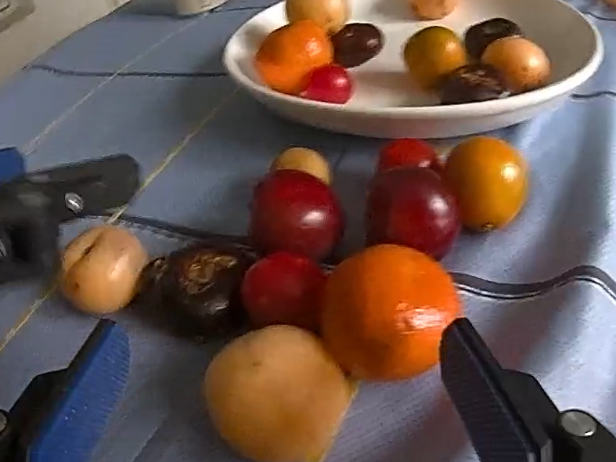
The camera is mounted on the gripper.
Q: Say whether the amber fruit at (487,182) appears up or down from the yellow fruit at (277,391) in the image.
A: up
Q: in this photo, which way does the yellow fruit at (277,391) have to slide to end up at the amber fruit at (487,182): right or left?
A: right
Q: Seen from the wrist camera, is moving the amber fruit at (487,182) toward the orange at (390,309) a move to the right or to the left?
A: left
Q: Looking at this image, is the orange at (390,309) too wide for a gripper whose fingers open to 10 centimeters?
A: no
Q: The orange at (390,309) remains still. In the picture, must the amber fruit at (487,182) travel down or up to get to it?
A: down
